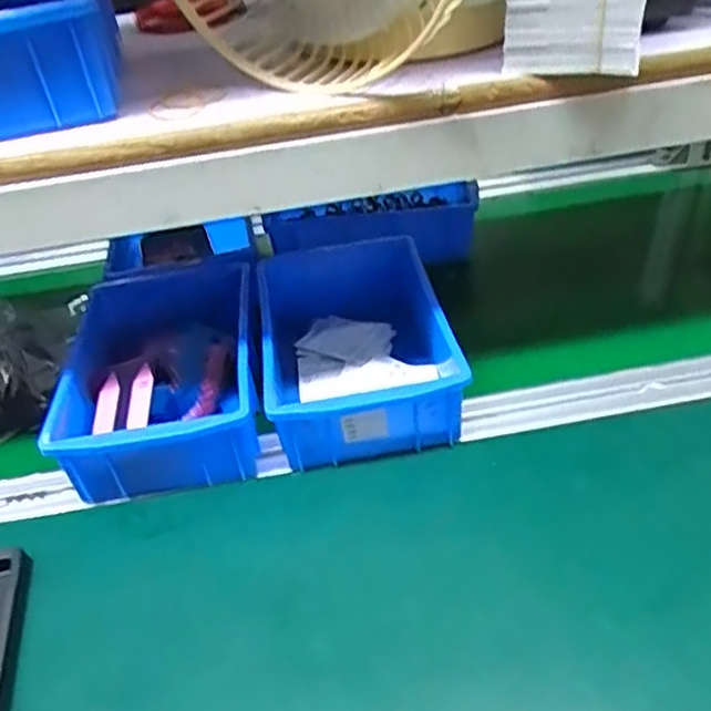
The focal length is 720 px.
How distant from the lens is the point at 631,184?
2.524 ft

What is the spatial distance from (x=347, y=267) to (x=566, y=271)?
330 millimetres

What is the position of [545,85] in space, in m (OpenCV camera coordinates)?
(0.102, -0.145, 0.386)

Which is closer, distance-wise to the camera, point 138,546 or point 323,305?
point 138,546

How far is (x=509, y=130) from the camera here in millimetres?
412

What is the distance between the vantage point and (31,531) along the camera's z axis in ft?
1.52

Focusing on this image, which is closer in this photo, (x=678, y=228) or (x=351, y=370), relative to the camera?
(x=351, y=370)

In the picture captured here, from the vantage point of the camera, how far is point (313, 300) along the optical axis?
0.59 metres

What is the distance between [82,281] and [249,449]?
294 mm

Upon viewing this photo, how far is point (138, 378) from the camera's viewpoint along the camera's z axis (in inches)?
19.51

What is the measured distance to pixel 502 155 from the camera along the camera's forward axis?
0.43 m

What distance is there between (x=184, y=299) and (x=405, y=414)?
0.24 meters

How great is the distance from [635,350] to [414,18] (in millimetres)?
320

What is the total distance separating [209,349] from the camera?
572mm

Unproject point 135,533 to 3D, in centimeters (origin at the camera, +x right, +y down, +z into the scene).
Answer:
(-14.1, 11.4, 46.0)

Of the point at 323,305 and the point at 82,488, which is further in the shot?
the point at 323,305

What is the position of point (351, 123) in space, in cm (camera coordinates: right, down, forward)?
(-0.2, -12.4, 38.2)

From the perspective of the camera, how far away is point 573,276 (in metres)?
0.82

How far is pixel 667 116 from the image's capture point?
1.384 feet

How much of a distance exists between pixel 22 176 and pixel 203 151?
94 mm

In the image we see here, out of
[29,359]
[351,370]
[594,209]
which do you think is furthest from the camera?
[594,209]

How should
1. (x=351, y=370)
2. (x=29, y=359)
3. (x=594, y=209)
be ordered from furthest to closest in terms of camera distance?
(x=594, y=209) → (x=29, y=359) → (x=351, y=370)

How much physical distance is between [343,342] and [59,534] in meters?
0.25
